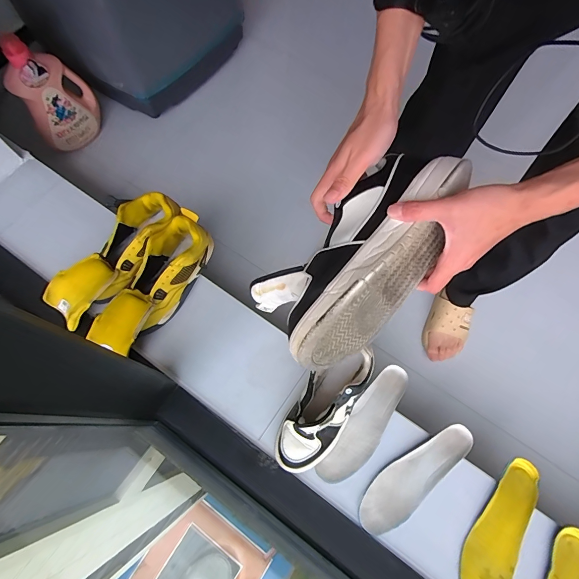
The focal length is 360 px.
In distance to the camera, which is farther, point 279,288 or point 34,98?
point 34,98

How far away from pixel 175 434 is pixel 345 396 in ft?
1.071

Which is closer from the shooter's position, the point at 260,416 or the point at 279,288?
the point at 279,288

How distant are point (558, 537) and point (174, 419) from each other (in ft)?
2.471

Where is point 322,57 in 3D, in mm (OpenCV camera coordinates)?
(164, -1137, 1742)

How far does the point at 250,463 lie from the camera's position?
0.684 m

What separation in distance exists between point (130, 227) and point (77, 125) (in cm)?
54.6

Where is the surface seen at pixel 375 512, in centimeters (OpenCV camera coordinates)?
(16.0, 41.5, 65.9)

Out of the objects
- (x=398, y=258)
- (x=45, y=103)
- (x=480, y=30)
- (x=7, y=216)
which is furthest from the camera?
(x=45, y=103)

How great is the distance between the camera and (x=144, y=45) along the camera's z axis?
1.009 m

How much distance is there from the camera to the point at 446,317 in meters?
0.930

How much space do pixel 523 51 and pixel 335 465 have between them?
2.401ft

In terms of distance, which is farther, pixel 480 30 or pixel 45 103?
pixel 45 103

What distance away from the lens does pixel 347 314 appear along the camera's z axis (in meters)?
0.338

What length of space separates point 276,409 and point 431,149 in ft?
1.827

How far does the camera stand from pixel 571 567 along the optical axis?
636 mm

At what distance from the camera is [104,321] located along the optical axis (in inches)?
28.10

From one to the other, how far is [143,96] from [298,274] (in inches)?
38.89

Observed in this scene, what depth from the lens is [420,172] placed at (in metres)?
0.391

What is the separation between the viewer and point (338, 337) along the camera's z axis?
1.154 feet

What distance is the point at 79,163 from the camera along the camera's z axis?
112.2cm

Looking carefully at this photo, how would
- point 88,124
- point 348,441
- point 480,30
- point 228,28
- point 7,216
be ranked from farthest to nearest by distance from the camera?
point 228,28, point 88,124, point 7,216, point 348,441, point 480,30

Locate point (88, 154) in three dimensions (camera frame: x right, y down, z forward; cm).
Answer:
(-64.6, -43.5, 114.4)
